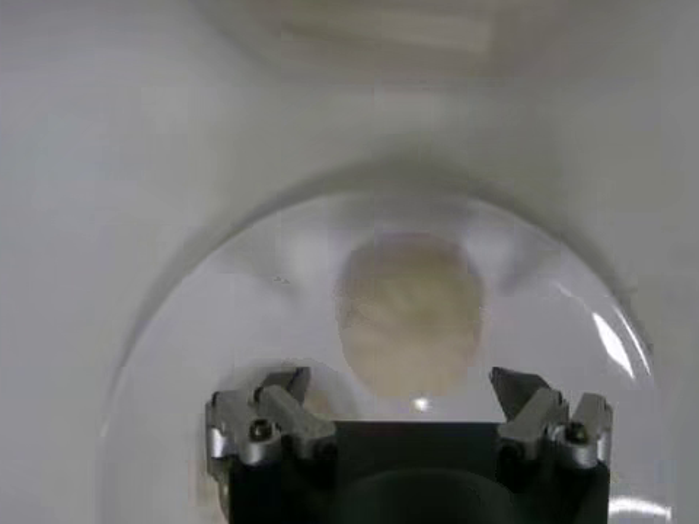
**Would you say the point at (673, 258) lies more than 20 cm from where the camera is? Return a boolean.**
True

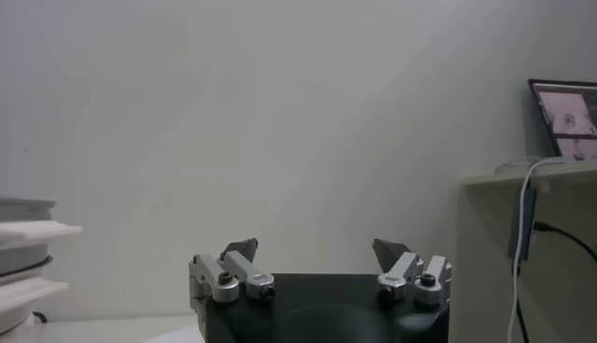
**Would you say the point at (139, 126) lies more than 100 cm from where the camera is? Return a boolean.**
False

